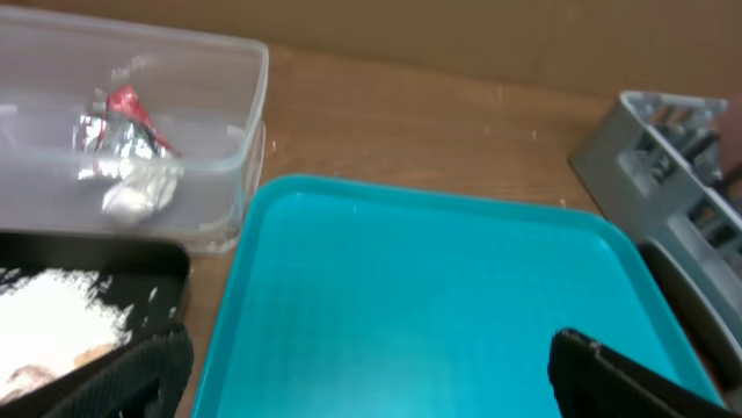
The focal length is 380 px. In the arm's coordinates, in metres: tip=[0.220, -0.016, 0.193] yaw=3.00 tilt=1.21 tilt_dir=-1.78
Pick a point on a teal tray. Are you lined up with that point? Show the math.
Teal tray: at (406, 292)
Spot straight below the gripper: below the picture
Gap right in the picture ≈ 0.069 m
Gap up in the picture ≈ 0.137 m
Picture right, in the arm's axes = (cos(yaw), sin(yaw)) = (cos(3.00), sin(3.00)) = (-0.990, 0.141)
Picture up, in the arm's axes = (-sin(yaw), cos(yaw)) = (-0.141, -0.990)
Move = gap right × picture right + gap up × picture up = 0.069 × (-0.990, 0.141) + 0.137 × (-0.141, -0.990) = (-0.088, -0.126) m
Goal = tip + move = (0.220, -0.016) + (-0.088, -0.126) = (0.132, -0.142) m
Length of the move = √((-0.088)² + (-0.126)²) = 0.154 m
Lined up (within 0.02 m)? 0.154 ≥ 0.02, so no
